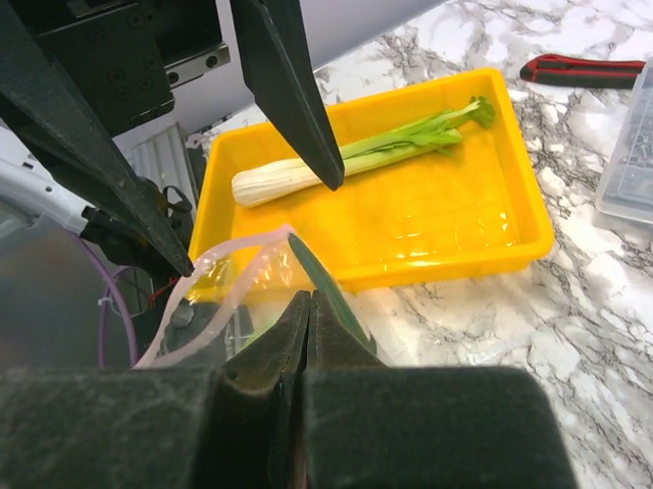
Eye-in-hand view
distance camera to the spot at column 603, row 136: 44 centimetres.
measured depth of the spot at column 503, row 199: 43 centimetres.
d(the spot at column 55, row 284, the spot at column 115, row 191): 58 centimetres.
depth of the spot at column 19, row 317: 58 centimetres.
lens-to-spot at column 115, row 191 distance: 13 centimetres.
closer to viewer the spot at column 324, row 247 vs the spot at column 236, row 402: The spot at column 236, row 402.
